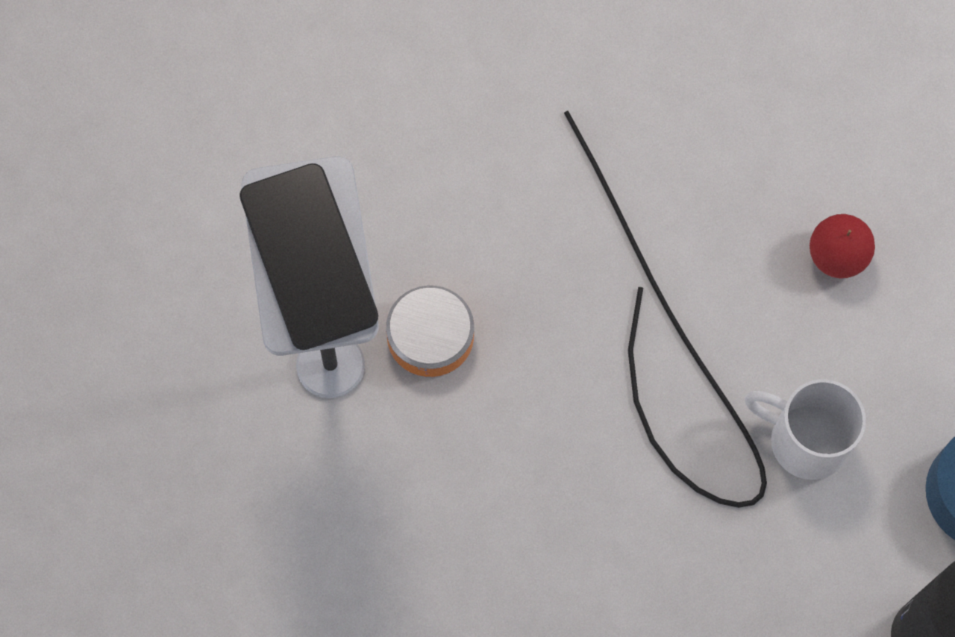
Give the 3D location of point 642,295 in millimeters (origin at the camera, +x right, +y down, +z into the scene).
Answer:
(162, -23, 1909)

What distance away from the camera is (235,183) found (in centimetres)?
194.8

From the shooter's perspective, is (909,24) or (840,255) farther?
(909,24)

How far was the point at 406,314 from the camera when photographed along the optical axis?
6.123 feet

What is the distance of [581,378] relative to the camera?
1.883 meters

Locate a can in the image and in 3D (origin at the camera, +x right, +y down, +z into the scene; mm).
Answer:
[430, 330], at (-45, 12, 1861)

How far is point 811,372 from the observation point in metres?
1.888

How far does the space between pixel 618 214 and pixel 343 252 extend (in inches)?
16.90

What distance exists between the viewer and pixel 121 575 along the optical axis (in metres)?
1.813

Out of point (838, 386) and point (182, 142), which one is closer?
point (838, 386)

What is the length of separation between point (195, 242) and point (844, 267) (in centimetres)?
63.8

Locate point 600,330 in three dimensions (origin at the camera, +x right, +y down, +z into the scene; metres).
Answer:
(0.121, 0.011, 1.900)

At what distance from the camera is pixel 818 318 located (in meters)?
1.907

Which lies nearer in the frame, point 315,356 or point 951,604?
point 951,604

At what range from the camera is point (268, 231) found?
5.239 feet

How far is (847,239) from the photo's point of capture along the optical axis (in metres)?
1.872

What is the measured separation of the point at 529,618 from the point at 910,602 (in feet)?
1.141

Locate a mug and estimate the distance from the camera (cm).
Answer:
[812, 427], 186.5 cm

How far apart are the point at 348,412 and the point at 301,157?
0.896 feet
